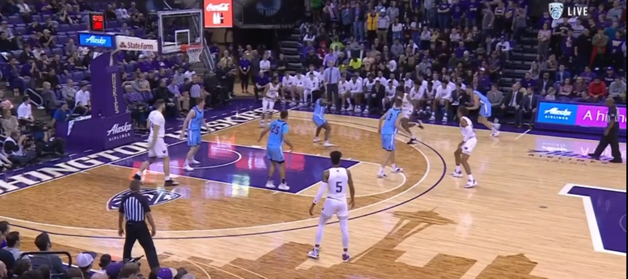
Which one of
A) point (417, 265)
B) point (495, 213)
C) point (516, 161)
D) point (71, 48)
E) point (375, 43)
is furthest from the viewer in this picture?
point (375, 43)

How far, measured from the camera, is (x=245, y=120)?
2361 cm

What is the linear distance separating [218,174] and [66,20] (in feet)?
42.4

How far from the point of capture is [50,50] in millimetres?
24344

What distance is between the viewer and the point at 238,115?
80.7ft

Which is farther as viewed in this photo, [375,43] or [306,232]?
[375,43]

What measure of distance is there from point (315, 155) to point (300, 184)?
112 inches

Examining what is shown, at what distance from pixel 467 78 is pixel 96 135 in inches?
473

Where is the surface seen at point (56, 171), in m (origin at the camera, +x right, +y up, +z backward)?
(-5.77, -0.71, -17.12)

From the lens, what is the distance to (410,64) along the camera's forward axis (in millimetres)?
26562

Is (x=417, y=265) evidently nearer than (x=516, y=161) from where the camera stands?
Yes

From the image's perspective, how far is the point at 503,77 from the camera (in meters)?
26.5

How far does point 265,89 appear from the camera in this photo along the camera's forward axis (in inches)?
868

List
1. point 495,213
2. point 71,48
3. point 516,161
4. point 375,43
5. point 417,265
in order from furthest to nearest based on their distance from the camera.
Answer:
point 375,43, point 71,48, point 516,161, point 495,213, point 417,265

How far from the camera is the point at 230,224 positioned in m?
13.3

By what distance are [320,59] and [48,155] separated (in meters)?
13.1

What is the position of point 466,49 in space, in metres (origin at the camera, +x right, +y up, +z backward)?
(5.43, 3.18, -27.19)

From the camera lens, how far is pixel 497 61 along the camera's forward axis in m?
25.7

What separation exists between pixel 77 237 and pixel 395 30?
1866 centimetres

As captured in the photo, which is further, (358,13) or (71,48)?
(358,13)

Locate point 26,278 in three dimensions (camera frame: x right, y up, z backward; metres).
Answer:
(-2.68, -1.29, -7.11)

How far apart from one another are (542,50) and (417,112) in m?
5.42

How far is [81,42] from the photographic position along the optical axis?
1903 centimetres
